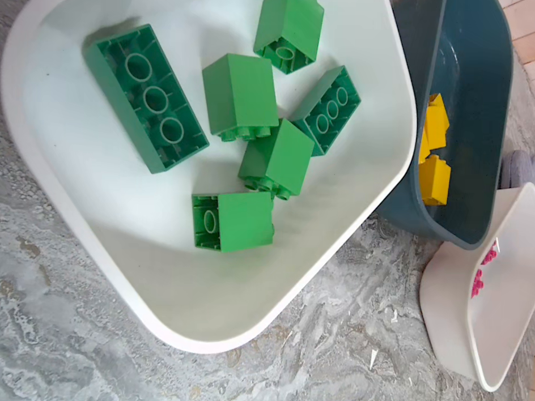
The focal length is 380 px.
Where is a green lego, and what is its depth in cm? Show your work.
Position in the image: (291, 17)
Endpoints: (259, 20), (320, 33)
Apparent span = √((320 - 259)² + (33 - 20)²) = 62 px
Physical span ≈ 4.2 cm
Depth = focal length × physical span / apparent span = 380 × 4.2 / 62 = 25.7 cm
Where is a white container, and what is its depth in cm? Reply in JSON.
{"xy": [200, 296], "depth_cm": 23.0}
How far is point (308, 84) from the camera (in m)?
0.300
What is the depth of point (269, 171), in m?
0.240
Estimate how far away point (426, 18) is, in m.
0.328
